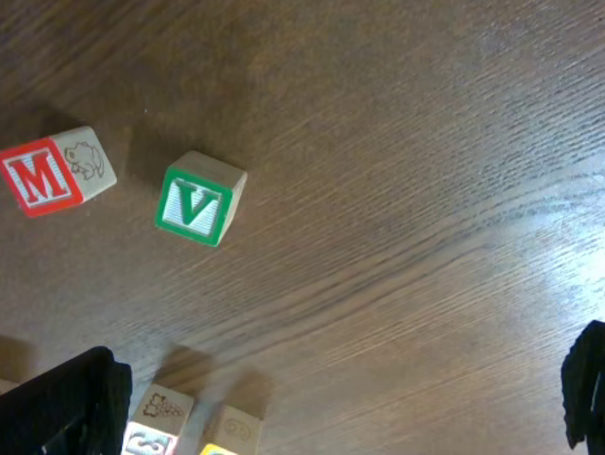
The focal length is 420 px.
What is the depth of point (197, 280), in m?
0.232
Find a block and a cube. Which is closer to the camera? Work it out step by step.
Block: at (56, 169), depth ~ 17.7 cm
Cube: at (231, 434), depth ~ 25.2 cm
Comparison: 17.7 < 25.2
Closer to the camera: block
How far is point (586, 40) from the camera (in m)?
0.180
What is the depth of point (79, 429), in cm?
8.0
